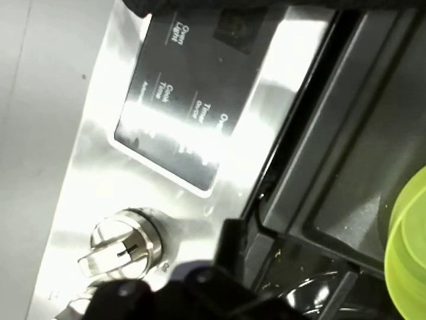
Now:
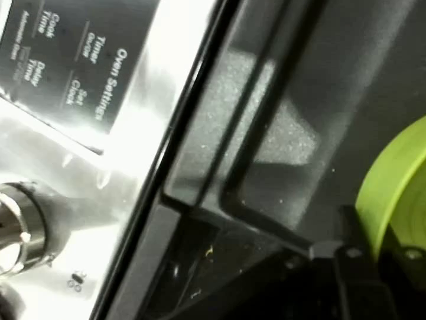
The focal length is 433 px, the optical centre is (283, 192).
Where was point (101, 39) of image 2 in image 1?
[207, 106]
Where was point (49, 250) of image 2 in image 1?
[165, 259]
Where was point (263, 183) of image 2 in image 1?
[333, 215]
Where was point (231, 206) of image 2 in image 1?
[310, 233]
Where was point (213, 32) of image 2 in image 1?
[296, 103]
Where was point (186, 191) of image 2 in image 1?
[278, 224]
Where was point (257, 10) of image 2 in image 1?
[337, 97]
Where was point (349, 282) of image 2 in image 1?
on the gripper
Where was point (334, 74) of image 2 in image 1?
[391, 139]
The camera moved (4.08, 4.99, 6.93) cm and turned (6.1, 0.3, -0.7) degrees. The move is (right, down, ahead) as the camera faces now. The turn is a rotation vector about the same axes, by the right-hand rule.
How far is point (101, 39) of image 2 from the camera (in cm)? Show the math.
Match in image 1: (207, 106)
Lens distortion: small
With the camera's turn undone = (207, 106) rotated by (-6.1, -0.3, 0.7) degrees = (207, 152)
Shift in y = 152 - 39 = 113 px
Pixels from centre = 152 - 192 = -40 px
Depth = (focal length * move down - pixels from centre * move ahead) / shift = (433 * 4.99 - (-40) * 6.93) / 113 = (2160.67 - (-277.2)) / 113 = 2437.87 / 113 = 21.6 cm
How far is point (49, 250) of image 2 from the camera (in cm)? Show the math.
Match in image 1: (165, 259)
Lens distortion: small
With the camera's turn undone = (165, 259) rotated by (-6.1, -0.3, 0.7) degrees = (159, 306)
Shift in x = 159 - 49 = 110 px
Pixels from centre = 159 - 283 = -124 px
Depth = (focal length * move right - pixels from centre * move ahead) / shift = (433 * 4.08 - (-124) * 6.93) / 110 = (1766.64 - (-859.32)) / 110 = 2625.96 / 110 = 23.9 cm
